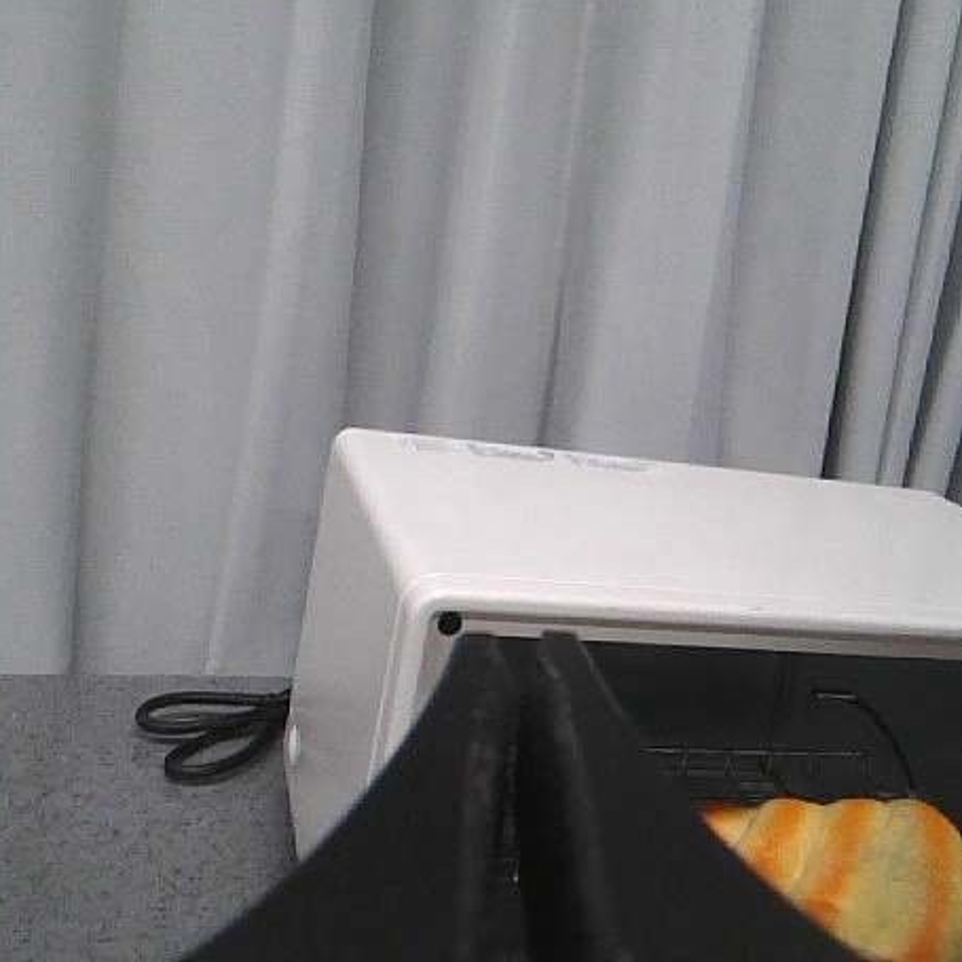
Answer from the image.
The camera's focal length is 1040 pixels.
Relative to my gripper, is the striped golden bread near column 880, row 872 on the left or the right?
Right

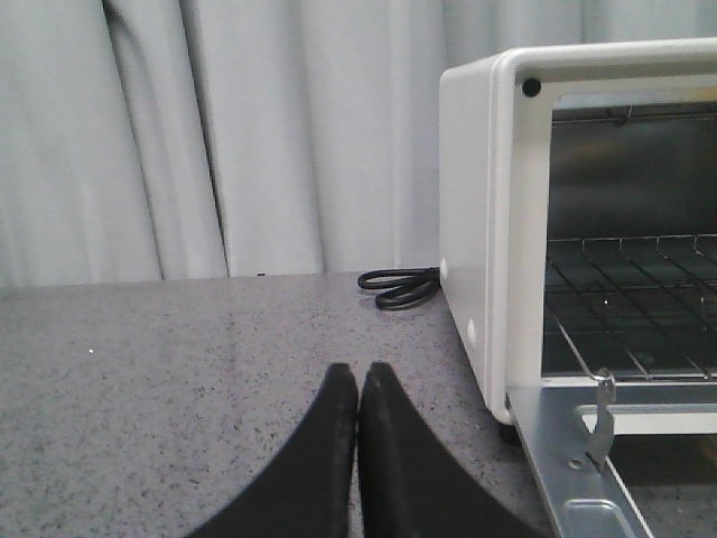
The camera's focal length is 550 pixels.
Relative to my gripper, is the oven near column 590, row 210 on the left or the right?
Right

